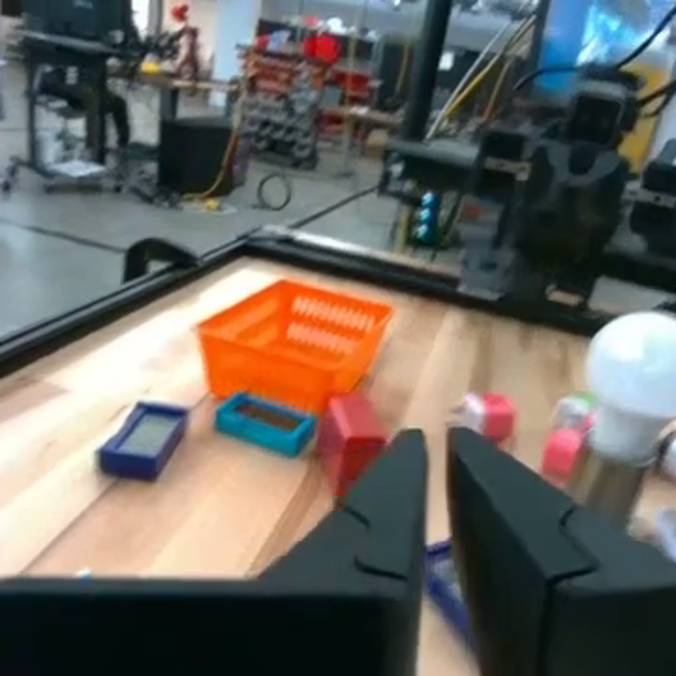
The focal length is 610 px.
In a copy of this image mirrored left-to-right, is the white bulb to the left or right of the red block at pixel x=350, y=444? left
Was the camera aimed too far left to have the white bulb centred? yes
